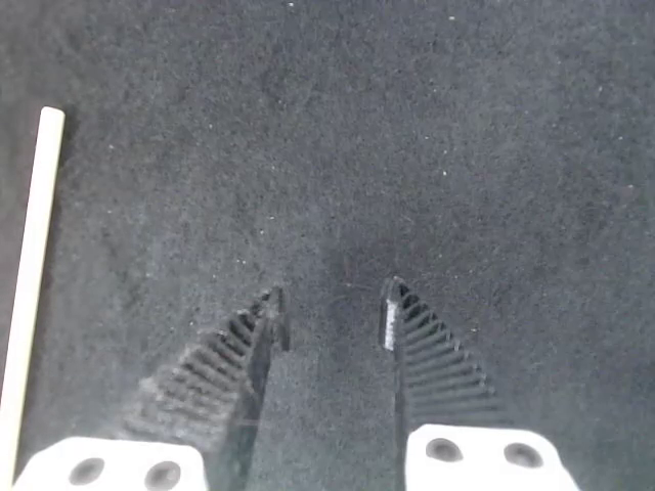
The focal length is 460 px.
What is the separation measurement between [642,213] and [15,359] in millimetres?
193

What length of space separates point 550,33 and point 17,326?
18.0 cm

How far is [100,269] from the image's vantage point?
0.143 m

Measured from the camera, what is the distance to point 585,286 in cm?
13.9

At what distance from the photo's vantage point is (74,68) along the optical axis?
0.453ft

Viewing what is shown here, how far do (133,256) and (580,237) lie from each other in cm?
13.4

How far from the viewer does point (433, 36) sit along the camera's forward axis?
0.133 metres

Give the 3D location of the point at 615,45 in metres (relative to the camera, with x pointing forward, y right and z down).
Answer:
(0.132, 0.084, -0.055)

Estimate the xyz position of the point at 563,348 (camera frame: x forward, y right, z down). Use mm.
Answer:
(140, 73, 33)

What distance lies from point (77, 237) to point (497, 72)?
0.134 meters

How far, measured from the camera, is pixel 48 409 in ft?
0.485

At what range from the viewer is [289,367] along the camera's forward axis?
144 millimetres

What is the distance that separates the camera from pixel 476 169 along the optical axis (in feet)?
0.448

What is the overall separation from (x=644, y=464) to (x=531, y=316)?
2.36 inches

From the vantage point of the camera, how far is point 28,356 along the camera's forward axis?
14.6 cm

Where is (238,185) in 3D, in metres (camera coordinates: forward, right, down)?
(0.139, -0.025, -0.016)

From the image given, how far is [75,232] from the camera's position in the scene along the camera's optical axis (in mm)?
143

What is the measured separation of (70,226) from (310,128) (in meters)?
0.079
